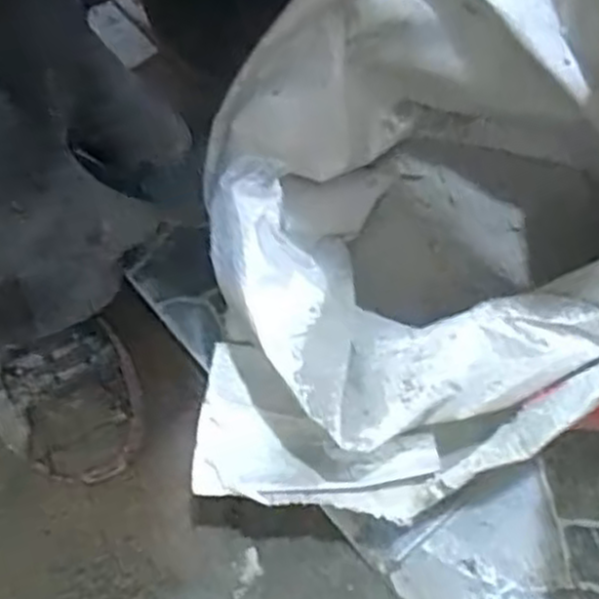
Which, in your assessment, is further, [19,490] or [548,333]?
[19,490]

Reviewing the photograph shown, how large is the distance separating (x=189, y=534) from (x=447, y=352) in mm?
280

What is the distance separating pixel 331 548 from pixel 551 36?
0.38 m

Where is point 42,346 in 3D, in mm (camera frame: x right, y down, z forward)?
(-186, 36, 589)

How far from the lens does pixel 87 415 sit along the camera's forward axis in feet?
1.99

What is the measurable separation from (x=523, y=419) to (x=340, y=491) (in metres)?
0.13

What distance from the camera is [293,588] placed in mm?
557

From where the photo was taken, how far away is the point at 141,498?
608 mm

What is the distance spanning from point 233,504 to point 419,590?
0.16 meters

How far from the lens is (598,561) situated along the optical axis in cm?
52.3

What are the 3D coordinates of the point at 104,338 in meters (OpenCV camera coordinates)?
(-0.152, 0.031, 0.630)

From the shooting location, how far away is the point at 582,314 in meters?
0.40

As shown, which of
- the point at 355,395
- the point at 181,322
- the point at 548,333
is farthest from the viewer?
the point at 181,322

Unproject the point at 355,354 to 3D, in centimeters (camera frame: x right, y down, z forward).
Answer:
(3.4, 3.4, 47.2)

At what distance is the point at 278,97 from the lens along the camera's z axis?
1.606 feet

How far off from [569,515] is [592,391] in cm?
16.5

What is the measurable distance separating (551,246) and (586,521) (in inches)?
8.70

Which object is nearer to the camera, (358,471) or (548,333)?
(548,333)

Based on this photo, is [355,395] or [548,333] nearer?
[548,333]

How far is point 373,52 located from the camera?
20.09 inches

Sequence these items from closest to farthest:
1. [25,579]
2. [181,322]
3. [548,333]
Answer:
1. [548,333]
2. [25,579]
3. [181,322]

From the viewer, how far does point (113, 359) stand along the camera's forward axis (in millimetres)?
628

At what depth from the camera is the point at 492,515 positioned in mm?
548
